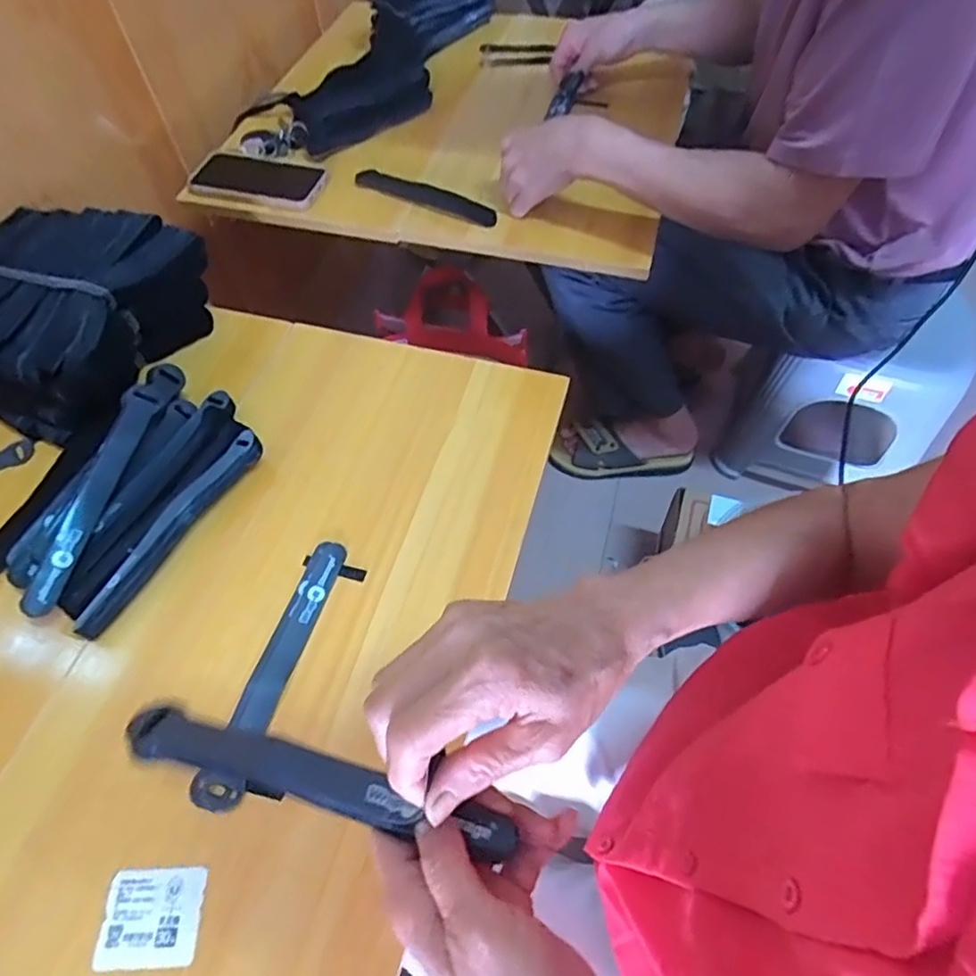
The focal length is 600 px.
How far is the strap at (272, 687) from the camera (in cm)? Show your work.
Edge pixels: (345, 550), (201, 808)
Physical span across the view ≈ 21.9 cm
Apparent span = √((345 − 201)² + (808 − 550)²) = 295 px
Depth = focal length × physical span ÷ apparent span = 600 × 21.9 ÷ 295 = 44.5 cm
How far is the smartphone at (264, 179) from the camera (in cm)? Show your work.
Edge pixels: (196, 169), (321, 189)
Physical span across the view ≈ 16.0 cm
Apparent span = √((321 − 196)² + (189 − 169)²) = 127 px
Depth = focal length × physical span ÷ apparent span = 600 × 16.0 ÷ 127 = 75.6 cm
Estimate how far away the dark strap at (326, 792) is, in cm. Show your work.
Edge pixels: (128, 723), (519, 842)
Physical span across the view ≈ 19.0 cm
Apparent span = √((519 − 128)² + (842 − 723)²) = 409 px
Depth = focal length × physical span ÷ apparent span = 600 × 19.0 ÷ 409 = 27.9 cm
